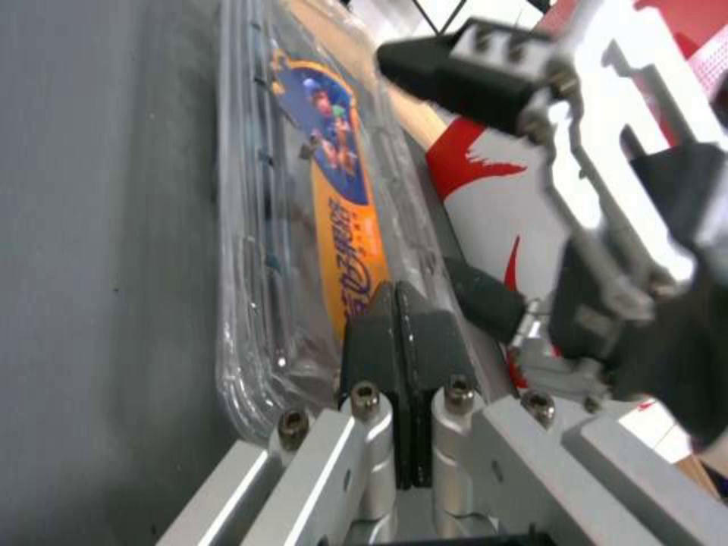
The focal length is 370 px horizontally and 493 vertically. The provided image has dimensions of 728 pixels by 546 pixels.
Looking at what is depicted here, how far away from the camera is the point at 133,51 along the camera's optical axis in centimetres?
14.3

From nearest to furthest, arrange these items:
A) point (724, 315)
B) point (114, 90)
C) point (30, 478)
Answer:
1. point (30, 478)
2. point (724, 315)
3. point (114, 90)

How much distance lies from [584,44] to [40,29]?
16.1cm

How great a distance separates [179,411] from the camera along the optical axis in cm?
9.7

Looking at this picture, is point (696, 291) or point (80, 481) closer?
point (80, 481)

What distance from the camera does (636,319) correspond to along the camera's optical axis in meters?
0.116

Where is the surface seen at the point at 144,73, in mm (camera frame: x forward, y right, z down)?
(141, -86, -59)

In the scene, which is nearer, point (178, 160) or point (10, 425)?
point (10, 425)

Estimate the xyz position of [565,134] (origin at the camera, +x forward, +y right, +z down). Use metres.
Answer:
(0.095, 0.052, -0.028)

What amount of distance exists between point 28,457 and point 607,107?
140 mm

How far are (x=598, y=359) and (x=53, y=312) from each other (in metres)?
0.171

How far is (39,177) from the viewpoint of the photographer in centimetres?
9.3

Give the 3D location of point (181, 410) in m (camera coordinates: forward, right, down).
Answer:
(0.097, -0.049, 0.027)

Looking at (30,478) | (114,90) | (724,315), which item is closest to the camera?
(30,478)

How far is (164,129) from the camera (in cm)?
13.6

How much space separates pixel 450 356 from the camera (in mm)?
111

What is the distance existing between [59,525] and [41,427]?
0.048ft

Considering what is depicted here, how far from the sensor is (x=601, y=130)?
9.0 centimetres

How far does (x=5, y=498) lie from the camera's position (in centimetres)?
6.5

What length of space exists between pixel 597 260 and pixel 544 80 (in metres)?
0.041

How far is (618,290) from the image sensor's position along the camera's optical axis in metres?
0.103

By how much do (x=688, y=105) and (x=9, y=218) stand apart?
180mm
